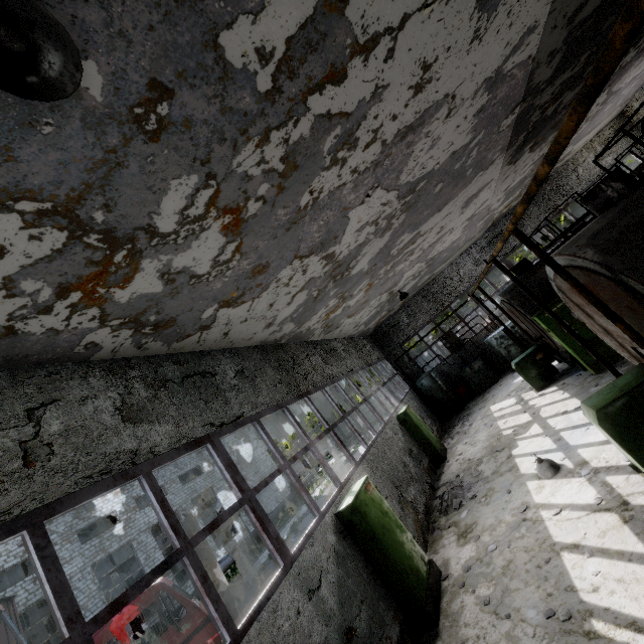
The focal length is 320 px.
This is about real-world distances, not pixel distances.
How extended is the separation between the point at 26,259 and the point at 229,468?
13.6 ft

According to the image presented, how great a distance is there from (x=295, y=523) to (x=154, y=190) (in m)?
26.4

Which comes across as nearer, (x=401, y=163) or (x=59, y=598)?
(x=59, y=598)

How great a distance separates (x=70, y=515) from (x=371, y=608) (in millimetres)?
27046

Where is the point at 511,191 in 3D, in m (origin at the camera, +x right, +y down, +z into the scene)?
(8.88, -6.10, 15.07)

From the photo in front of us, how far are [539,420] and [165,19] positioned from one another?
487 inches

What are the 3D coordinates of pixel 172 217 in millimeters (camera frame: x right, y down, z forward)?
(-1797, -1253, 3873)

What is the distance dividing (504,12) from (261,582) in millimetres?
23445

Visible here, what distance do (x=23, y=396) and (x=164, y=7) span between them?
4390 mm

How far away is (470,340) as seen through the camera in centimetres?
1941

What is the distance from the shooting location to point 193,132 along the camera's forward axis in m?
3.22

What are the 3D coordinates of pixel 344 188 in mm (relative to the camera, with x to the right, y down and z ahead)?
(406, -2394, 5781)

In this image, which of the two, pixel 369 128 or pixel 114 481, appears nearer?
pixel 114 481

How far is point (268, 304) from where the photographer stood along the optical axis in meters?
7.54

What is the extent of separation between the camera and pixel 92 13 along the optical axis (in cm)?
215

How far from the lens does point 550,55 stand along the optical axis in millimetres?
6883

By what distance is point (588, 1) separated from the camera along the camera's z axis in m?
6.12

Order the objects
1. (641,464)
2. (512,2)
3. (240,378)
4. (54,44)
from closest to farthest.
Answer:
(54,44), (512,2), (641,464), (240,378)

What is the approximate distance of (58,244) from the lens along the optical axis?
3.23 m

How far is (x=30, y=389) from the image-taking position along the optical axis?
407 cm

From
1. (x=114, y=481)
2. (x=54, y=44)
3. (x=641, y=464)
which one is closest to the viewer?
(x=54, y=44)

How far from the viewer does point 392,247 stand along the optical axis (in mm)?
10164

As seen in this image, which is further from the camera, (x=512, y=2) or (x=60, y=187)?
(x=512, y=2)
